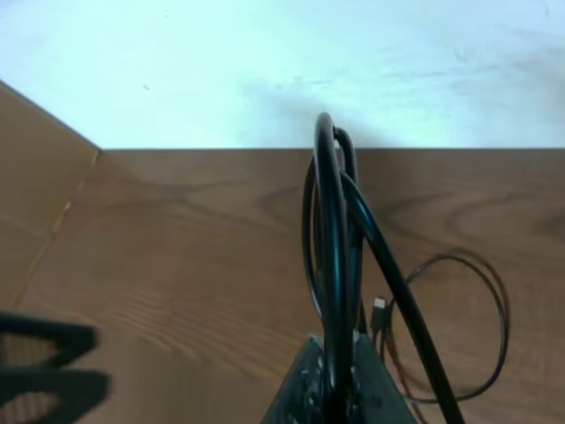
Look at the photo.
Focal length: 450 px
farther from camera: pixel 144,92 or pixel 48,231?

Pixel 48,231, by depth.

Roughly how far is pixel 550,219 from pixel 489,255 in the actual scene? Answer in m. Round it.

They're about 0.08 metres apart.

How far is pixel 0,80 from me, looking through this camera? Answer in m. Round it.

0.89 metres.

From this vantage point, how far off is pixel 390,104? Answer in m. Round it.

Approximately 0.54 metres.

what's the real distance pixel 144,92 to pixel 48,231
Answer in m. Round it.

I'd say 0.44 metres.

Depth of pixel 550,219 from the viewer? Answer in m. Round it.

About 0.47 metres from the camera.

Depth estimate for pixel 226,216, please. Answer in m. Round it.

0.74 metres, roughly.

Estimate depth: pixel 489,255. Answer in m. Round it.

I'd say 0.49 metres.

